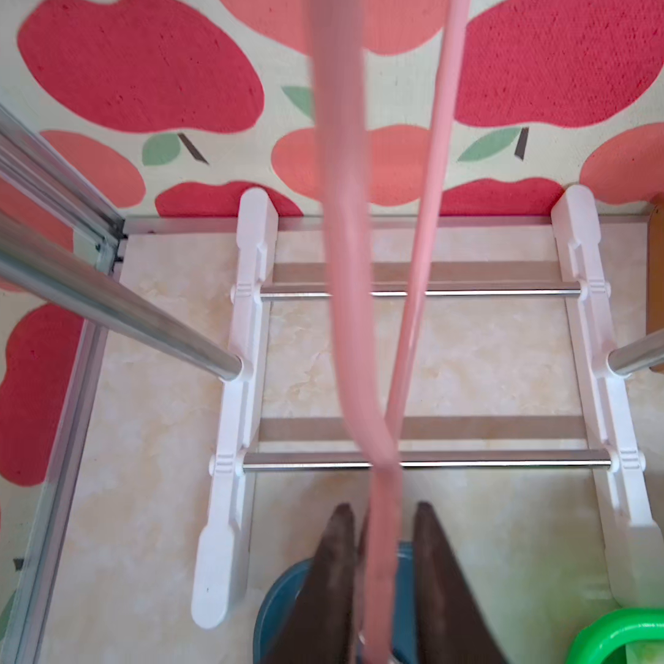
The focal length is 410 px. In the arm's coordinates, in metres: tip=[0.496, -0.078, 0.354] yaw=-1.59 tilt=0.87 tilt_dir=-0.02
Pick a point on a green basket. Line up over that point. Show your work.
Green basket: pixel (631, 624)
Spot straight below the gripper: (386, 485)
Offset right in the image ≈ 0.170 m
Offset up in the image ≈ -0.082 m
Image right, in the arm's axes = (cos(yaw), sin(yaw)) = (cos(-1.59), sin(-1.59)) = (-0.019, -1.000)
Image up, in the arm's axes = (-sin(yaw), cos(yaw)) = (1.000, -0.019)
Move = offset right × image right + offset up × image up = 0.170 × (-0.019, -1.000) + (-0.082) × (1.000, -0.019) = (-0.085, -0.168) m
Target = tip + move = (0.496, -0.078) + (-0.085, -0.168) = (0.411, -0.246) m
Length of the move = √((-0.085)² + (-0.168)²) = 0.188 m
Lined up before the move (within 0.02 m)? 0.188 ≥ 0.02, so no
